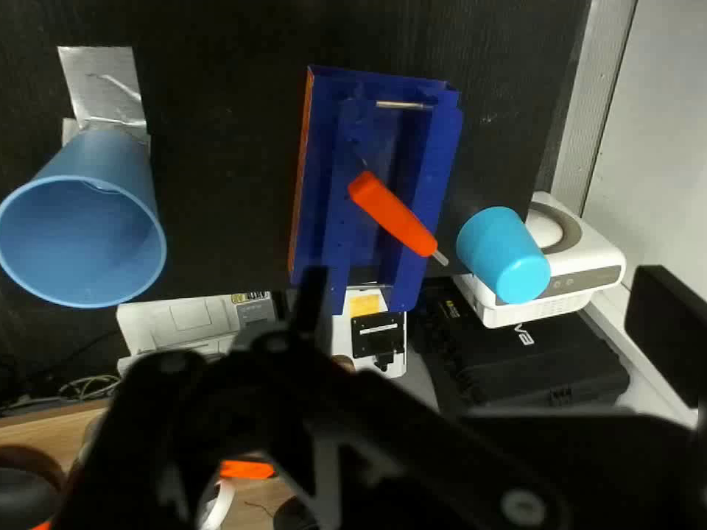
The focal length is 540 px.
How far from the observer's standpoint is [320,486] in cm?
10.1

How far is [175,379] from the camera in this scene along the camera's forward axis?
10.1 centimetres

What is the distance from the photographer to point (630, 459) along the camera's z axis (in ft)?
0.26

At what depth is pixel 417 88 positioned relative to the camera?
0.43 meters

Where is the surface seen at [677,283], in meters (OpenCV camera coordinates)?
(0.086, 0.005, 0.138)

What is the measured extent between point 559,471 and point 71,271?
36.0 centimetres

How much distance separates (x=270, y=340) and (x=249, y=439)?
0.072 feet

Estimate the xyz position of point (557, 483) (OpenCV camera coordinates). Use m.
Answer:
(0.029, 0.031, 0.075)

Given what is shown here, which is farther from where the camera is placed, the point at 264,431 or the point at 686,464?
the point at 264,431

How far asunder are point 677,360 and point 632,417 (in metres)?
0.05

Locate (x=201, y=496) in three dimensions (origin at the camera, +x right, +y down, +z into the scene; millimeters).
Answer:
(-26, 40, 96)

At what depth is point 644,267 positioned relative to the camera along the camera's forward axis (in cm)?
14.9

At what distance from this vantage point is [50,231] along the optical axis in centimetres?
37.4

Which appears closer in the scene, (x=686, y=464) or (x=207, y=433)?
(x=686, y=464)

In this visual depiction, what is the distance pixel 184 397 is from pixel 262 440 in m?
0.03

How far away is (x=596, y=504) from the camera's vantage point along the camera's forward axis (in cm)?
7.3

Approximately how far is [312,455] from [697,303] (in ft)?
0.32

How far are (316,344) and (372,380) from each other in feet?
0.09

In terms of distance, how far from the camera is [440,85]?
1.464ft

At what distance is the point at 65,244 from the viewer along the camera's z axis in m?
0.38
